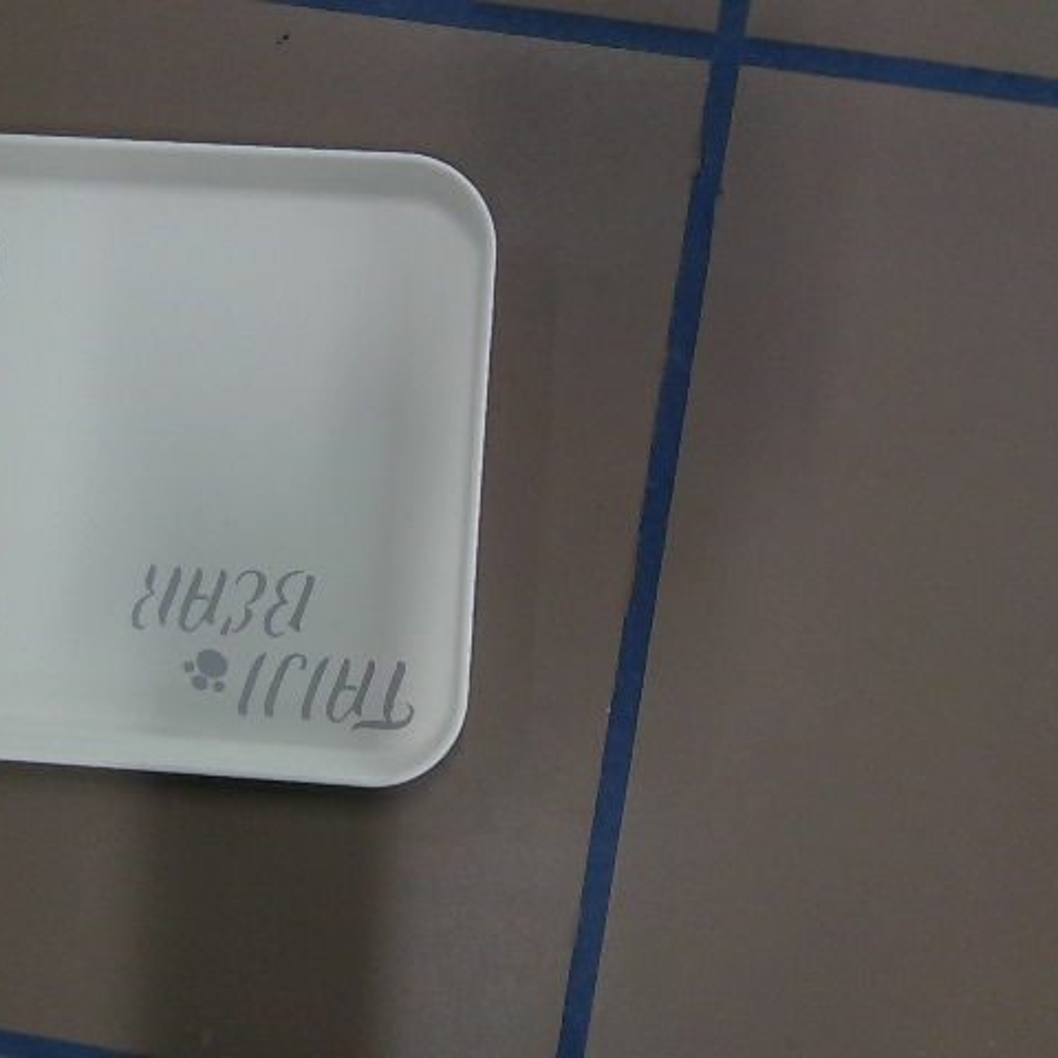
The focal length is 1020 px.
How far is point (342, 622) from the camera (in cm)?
36.8
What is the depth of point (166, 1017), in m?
0.37
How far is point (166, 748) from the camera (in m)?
0.37
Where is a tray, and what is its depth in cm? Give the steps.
Position in the image: (122, 413)
Edge pixels: (101, 765), (130, 142)
Size in the image = √((130 − 101)² + (765 − 142)²) = 624 px
Physical size ≈ 22.5 cm
Depth = focal length × physical size ÷ size in the image = 1020 × 22.5 ÷ 624 = 36.8 cm
